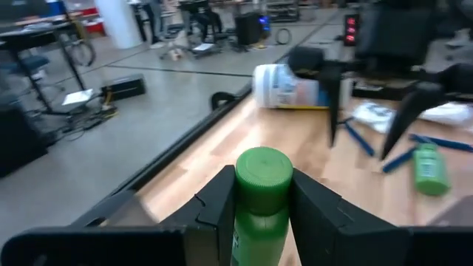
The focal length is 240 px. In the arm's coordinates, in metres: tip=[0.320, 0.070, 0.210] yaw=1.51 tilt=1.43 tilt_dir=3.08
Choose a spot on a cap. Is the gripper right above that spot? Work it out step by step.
Cap: pixel (262, 175)
Going straight down, the gripper lands at: (260, 176)
Error right in the picture ≈ 0.000 m
Error up in the picture ≈ -0.014 m
Picture right, in the arm's axes = (cos(yaw), sin(yaw)) = (cos(1.51), sin(1.51)) = (0.061, 0.998)
Picture up, in the arm's axes = (-sin(yaw), cos(yaw)) = (-0.998, 0.061)
Move = error right · picture right + error up · picture up = 0.000 · (0.061, 0.998) + (-0.014) · (-0.998, 0.061) = (0.014, -0.001) m
New position = tip + move = (0.320, 0.070) + (0.014, -0.001) = (0.334, 0.069) m
Distance to move = √(0.014² + (-0.001)²) = 0.014 m
Lined up (within 0.02 m)? 0.014 < 0.02, so yes
